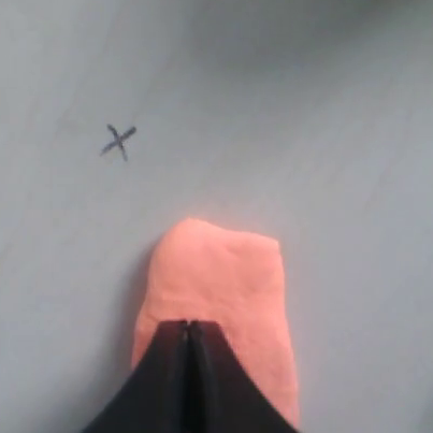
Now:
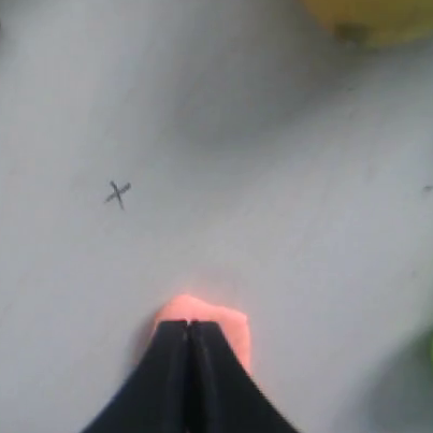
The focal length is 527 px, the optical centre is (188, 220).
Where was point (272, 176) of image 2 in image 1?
[327, 109]
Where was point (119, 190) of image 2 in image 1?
[121, 136]
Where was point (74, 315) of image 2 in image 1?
[69, 304]
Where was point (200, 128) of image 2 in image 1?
[226, 44]
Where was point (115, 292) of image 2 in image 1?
[120, 273]
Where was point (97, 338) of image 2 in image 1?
[100, 333]
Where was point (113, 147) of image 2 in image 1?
[107, 77]
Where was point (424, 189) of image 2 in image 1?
out of view
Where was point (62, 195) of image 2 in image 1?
[42, 145]
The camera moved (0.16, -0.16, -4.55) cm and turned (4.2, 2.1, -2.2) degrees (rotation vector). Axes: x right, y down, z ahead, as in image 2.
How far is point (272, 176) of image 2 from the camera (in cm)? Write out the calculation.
Same point in image 1: (327, 109)
Lens distortion: small
With the camera's turn undone = (327, 109) rotated by (-4.2, -2.1, 2.2) degrees = (308, 155)
Shift in x = 308 - 272 = 36 px
Pixels from centre = 308 - 188 = 120 px
Depth = (focal length · move right - pixels from centre · move ahead) / shift = (527 · 0.16 - 120 · (-4.55)) / 36 = (84.32 - (-546)) / 36 = 630.32 / 36 = 17.5 cm
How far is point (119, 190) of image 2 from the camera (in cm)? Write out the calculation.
Same point in image 1: (121, 136)
Lens distortion: small
With the camera's turn undone = (121, 136) rotated by (-4.2, -2.1, 2.2) degrees = (105, 172)
Shift in y = 172 - 190 = -18 px
Pixels from centre = 172 - 220 = -48 px
Depth = (focal length · move down - pixels from centre · move ahead) / shift = (527 · (-0.16) - (-48) · (-4.55)) / (-18) = (-84.32 - 218.4) / (-18) = -302.72 / (-18) = 16.8 cm
